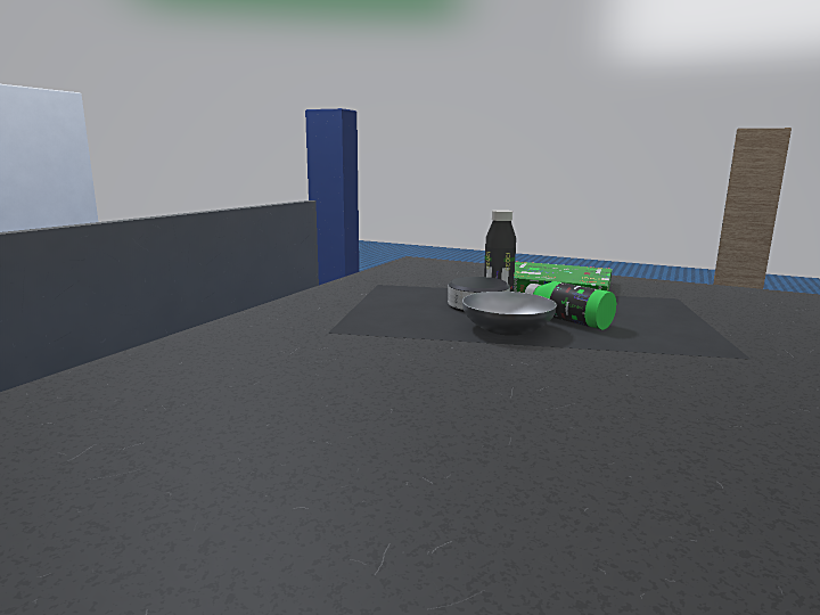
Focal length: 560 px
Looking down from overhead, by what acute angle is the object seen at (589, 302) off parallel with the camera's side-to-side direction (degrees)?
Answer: 48
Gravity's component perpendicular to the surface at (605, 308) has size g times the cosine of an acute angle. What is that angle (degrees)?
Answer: 90
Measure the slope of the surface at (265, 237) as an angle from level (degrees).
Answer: 90
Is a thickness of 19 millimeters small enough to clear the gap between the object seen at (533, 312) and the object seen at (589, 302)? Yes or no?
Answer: No
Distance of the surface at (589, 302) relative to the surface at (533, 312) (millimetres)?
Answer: 70
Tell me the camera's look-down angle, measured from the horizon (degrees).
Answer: 15
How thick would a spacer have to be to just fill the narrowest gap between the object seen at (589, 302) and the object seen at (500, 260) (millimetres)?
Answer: 64
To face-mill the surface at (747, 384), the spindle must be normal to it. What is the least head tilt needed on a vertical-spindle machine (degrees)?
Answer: 0
